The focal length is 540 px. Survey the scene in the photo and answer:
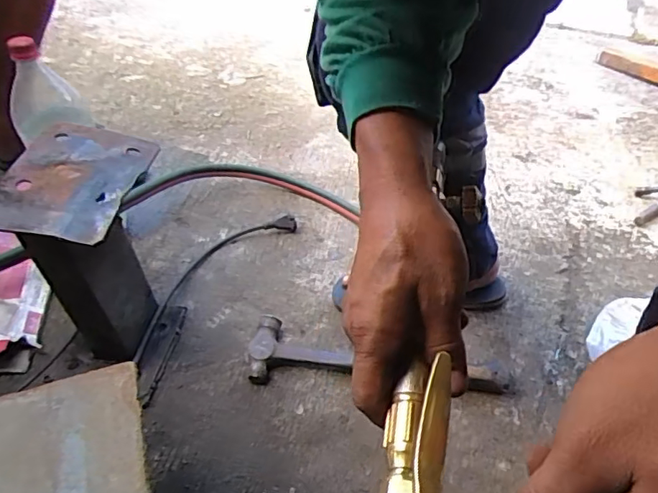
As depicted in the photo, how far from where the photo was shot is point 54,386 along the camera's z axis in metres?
0.535

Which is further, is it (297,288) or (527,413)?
(297,288)

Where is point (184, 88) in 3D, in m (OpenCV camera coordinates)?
(-0.364, -0.399, 1.412)

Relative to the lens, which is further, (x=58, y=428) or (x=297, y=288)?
(x=297, y=288)

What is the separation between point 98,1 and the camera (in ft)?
6.714

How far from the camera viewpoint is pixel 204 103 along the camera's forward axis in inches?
52.83

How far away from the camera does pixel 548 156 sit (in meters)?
1.192

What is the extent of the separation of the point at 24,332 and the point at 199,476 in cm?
32.6

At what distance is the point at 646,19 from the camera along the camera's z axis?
2255 millimetres

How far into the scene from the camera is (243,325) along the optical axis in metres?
0.763

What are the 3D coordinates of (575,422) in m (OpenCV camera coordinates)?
(0.084, 0.060, 0.174)

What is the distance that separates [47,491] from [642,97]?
1.708 meters

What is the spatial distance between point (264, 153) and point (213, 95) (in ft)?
1.096

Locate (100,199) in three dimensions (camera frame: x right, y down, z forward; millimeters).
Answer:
(-241, -49, 585)

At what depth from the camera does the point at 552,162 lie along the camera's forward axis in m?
1.170

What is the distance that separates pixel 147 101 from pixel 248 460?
0.991 meters

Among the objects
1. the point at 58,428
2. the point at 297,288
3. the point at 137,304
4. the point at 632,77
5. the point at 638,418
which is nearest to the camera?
the point at 638,418

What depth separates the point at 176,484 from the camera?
621mm

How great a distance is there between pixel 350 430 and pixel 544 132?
3.110 feet

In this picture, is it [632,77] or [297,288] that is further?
[632,77]

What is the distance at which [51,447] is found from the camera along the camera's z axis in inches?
19.45

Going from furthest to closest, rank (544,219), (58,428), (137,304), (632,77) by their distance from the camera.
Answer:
(632,77), (544,219), (137,304), (58,428)

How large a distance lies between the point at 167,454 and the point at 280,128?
0.841 meters
